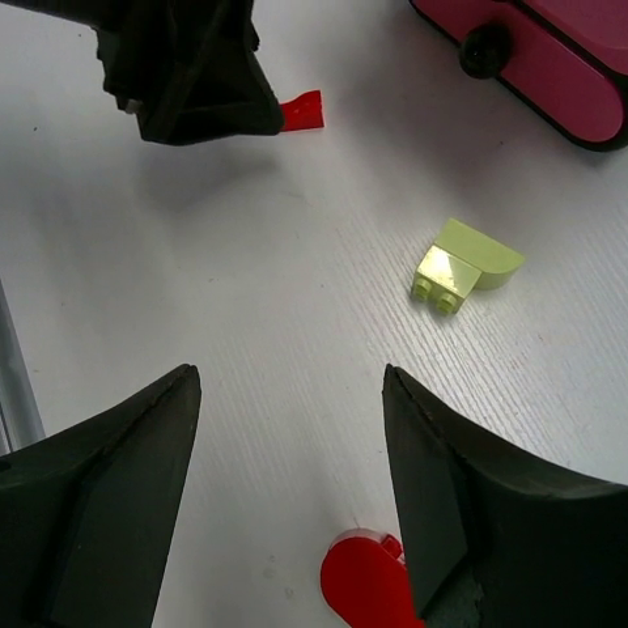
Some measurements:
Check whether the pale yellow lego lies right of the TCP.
yes
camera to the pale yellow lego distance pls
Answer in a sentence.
The image puts the pale yellow lego at a depth of 28.1 cm.
